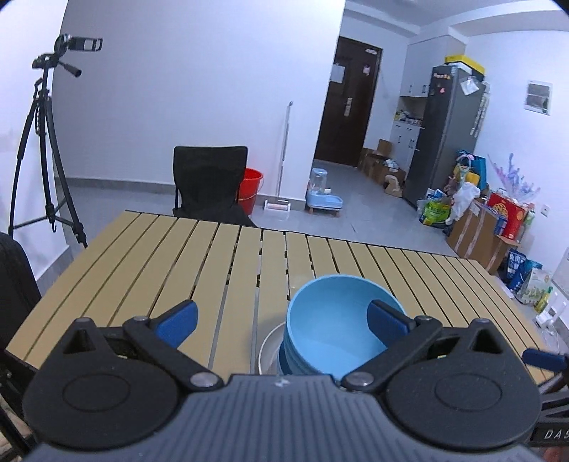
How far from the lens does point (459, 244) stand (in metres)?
1.942

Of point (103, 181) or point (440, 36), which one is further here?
point (440, 36)

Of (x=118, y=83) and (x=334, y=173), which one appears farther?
(x=334, y=173)

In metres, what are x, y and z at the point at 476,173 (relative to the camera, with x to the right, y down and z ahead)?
(1.948, -0.653, 2.143)

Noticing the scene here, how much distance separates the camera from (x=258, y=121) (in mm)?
1784

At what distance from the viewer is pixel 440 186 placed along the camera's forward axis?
2572 millimetres

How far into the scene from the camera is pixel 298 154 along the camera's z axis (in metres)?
1.914

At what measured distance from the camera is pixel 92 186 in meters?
1.924

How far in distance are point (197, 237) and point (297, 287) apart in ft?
0.902

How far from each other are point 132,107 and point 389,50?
3894 mm

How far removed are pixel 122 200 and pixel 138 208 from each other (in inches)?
9.73

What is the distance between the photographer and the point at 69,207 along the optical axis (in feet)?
1.968

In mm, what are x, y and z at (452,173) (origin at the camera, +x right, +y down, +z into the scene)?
(1874, -723, 2480)

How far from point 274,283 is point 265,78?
165.0 cm

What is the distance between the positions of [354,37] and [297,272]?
14.122 feet

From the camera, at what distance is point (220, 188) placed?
4.028 ft

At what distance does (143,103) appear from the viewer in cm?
164.7

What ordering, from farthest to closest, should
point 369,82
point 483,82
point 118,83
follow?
point 369,82 → point 483,82 → point 118,83

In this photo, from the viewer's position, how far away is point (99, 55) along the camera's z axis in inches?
53.48

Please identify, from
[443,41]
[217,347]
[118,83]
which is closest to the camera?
[217,347]

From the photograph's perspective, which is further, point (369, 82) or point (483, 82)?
point (369, 82)

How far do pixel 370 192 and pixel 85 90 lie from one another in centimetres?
321.8

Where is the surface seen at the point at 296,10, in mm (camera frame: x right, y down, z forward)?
(80, -1611, 1363)
